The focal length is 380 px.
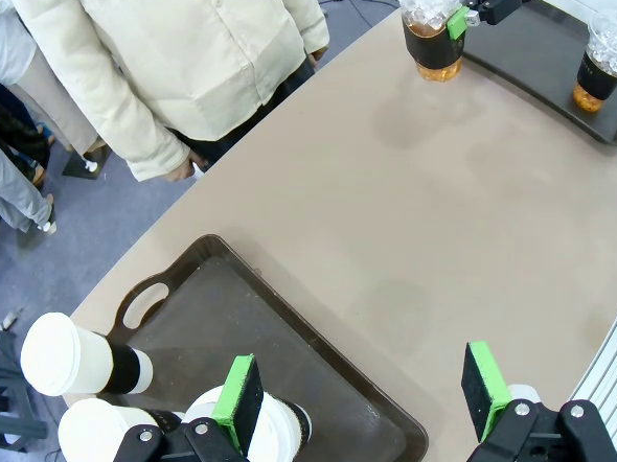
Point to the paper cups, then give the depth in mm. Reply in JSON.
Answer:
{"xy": [76, 353], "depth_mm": 312}

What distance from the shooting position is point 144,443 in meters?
0.082

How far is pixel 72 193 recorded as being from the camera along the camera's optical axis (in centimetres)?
185.3

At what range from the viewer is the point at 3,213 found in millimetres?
1636

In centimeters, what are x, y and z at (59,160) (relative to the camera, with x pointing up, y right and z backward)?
(46.1, -158.6, -202.3)

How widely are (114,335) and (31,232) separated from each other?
192.3 cm

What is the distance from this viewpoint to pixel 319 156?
541 mm

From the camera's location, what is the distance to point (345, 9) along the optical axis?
2.105 metres

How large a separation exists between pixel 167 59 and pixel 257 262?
0.353 m

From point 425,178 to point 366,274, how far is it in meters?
0.156

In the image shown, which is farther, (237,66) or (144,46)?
(237,66)

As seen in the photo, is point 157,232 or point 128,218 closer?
point 157,232

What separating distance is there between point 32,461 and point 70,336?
6.009ft

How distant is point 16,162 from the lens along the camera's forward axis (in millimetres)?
1828

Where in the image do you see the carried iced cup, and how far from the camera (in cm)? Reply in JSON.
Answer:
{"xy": [431, 32], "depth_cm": 33.9}

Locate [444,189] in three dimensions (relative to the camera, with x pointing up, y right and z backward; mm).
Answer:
(56, 181, -480)

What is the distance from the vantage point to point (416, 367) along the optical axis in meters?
0.402

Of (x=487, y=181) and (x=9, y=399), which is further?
(x=9, y=399)

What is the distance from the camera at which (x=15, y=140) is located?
69.89 inches
